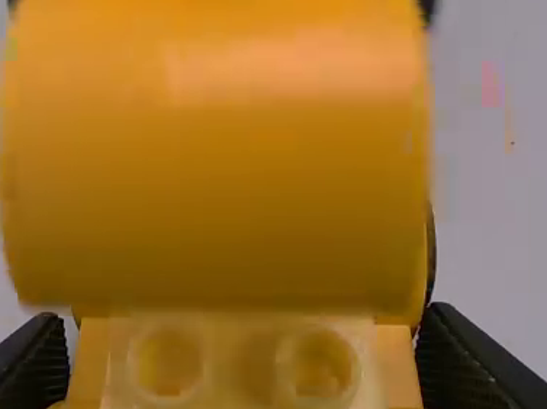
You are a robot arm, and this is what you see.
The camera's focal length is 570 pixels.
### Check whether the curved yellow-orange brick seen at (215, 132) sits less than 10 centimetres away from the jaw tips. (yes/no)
yes

